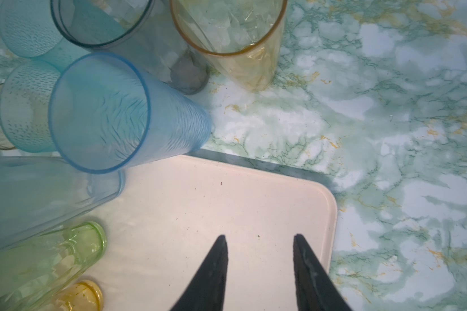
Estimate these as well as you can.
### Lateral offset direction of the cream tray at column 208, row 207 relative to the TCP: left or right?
left

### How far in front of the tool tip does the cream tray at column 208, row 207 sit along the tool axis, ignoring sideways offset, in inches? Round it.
5

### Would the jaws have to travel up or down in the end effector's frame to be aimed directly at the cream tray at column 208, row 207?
down

